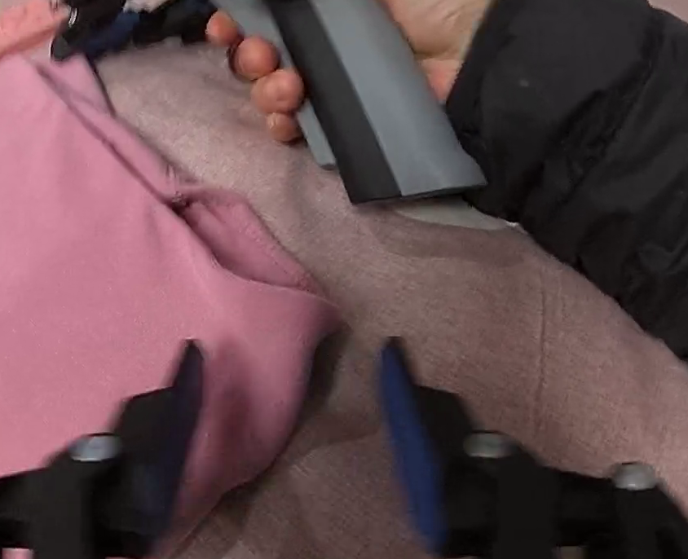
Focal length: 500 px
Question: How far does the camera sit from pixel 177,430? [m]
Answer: Depth: 0.086 m.

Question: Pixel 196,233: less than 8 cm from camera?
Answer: no

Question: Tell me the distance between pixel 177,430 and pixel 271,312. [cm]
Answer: My estimate is 5.2 cm.

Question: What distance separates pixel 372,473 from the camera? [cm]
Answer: Approximately 12.5 cm.

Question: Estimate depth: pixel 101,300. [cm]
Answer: 13.6 cm or so.

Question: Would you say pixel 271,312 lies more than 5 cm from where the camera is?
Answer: yes

